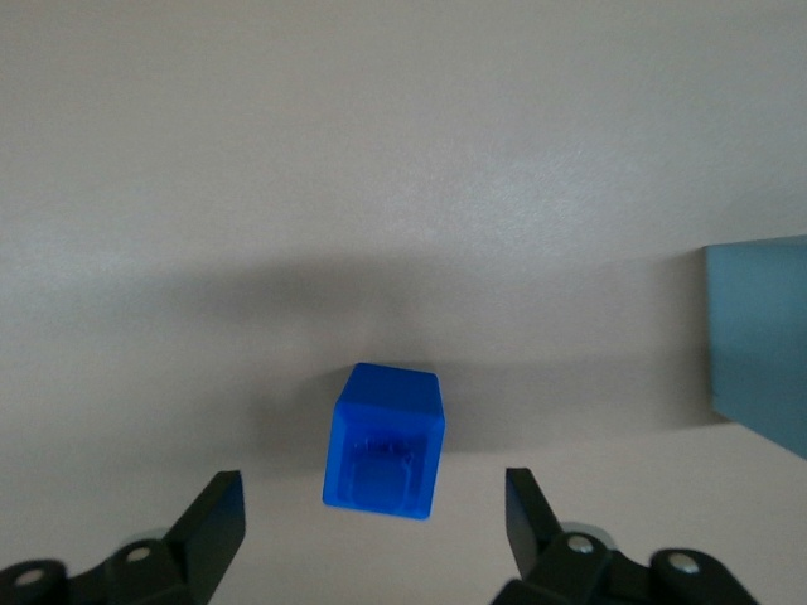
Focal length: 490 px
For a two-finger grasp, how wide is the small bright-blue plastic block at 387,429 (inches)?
Around 1.8 in.

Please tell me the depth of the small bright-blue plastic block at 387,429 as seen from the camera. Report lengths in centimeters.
Around 19.9 cm.

